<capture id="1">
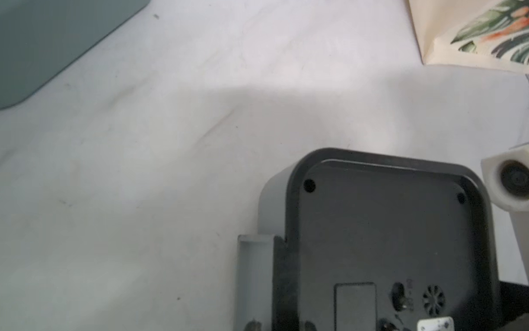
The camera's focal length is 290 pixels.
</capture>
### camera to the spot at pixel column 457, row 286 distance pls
12.3 centimetres

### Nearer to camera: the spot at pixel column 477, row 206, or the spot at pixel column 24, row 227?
the spot at pixel column 24, row 227

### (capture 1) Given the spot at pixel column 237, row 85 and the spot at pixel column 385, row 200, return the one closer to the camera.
the spot at pixel column 385, row 200

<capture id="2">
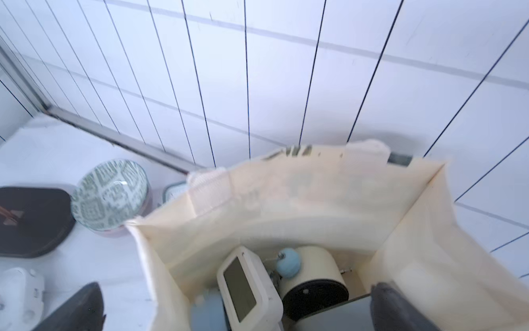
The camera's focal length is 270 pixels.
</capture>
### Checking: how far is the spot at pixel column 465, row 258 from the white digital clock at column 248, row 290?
19.0 centimetres

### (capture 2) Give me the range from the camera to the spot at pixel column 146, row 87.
41.9 centimetres

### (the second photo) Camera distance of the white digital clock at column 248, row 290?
29.0 centimetres

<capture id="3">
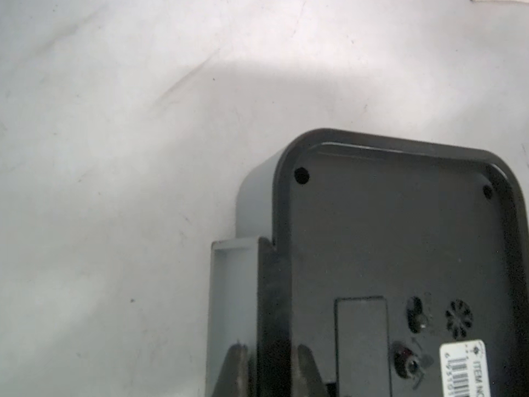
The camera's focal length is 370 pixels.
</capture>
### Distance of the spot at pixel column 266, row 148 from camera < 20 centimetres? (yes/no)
yes

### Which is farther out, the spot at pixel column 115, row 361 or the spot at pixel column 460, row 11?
the spot at pixel column 460, row 11

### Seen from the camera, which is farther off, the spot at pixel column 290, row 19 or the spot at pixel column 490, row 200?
the spot at pixel column 290, row 19

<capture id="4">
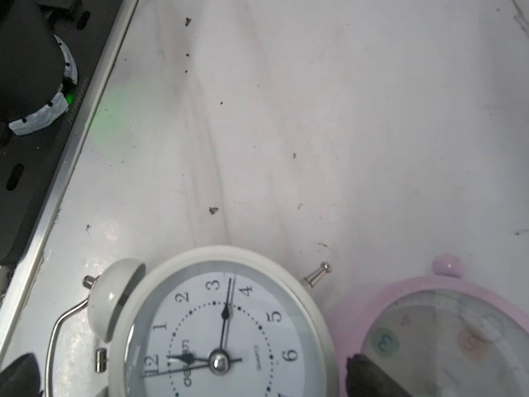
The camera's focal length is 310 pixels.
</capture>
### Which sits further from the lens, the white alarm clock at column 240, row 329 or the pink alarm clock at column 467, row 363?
the pink alarm clock

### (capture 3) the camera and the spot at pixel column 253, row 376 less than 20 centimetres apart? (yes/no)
yes

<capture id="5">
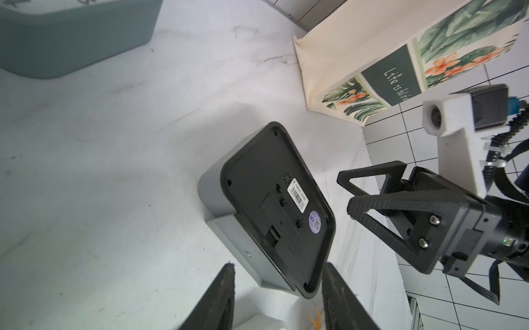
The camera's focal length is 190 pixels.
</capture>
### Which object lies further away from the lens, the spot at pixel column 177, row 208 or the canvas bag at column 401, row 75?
the canvas bag at column 401, row 75

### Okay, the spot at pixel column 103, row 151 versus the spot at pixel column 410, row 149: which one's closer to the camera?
the spot at pixel column 103, row 151

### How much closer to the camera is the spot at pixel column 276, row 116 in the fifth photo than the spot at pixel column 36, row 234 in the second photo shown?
17.8 centimetres

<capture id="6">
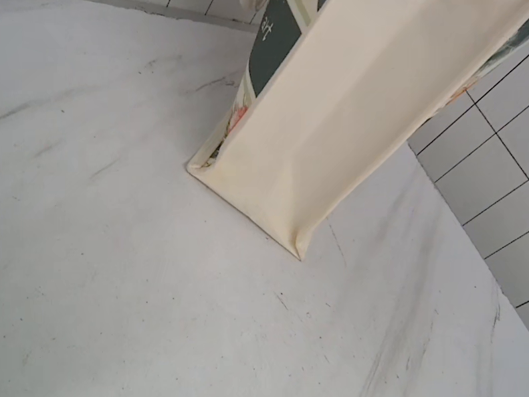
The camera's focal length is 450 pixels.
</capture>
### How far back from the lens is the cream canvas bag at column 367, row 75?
33.5 centimetres

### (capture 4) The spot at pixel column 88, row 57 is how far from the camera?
17.7 centimetres

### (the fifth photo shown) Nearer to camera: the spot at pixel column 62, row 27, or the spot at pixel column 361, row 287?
the spot at pixel column 62, row 27

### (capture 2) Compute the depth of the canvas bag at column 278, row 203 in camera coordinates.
29.9 centimetres

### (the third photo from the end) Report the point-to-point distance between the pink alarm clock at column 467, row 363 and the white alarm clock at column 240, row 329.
9.8 centimetres

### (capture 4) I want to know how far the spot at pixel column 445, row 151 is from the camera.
20.9 centimetres

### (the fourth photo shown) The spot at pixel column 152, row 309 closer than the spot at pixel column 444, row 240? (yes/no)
yes

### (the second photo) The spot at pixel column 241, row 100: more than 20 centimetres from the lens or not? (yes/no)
yes

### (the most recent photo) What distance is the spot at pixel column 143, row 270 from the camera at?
32.6 centimetres

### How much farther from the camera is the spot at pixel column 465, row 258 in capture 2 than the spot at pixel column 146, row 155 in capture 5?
8.6 centimetres

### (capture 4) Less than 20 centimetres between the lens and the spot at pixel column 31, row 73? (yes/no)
yes

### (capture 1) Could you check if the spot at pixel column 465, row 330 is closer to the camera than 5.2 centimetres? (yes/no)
no

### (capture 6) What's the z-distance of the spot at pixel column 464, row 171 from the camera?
70.2 centimetres

